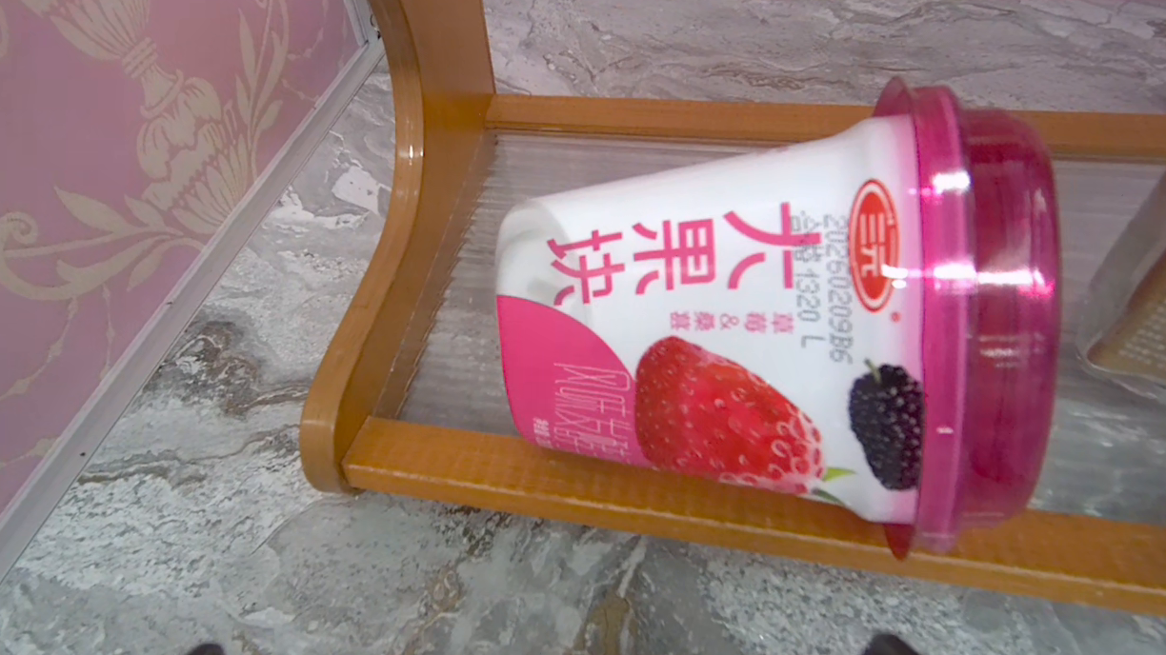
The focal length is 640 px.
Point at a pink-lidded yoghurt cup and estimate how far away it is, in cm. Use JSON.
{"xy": [780, 321], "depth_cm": 13.2}
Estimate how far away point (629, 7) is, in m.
0.399
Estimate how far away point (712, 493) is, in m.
0.169
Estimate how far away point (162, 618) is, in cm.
18.8
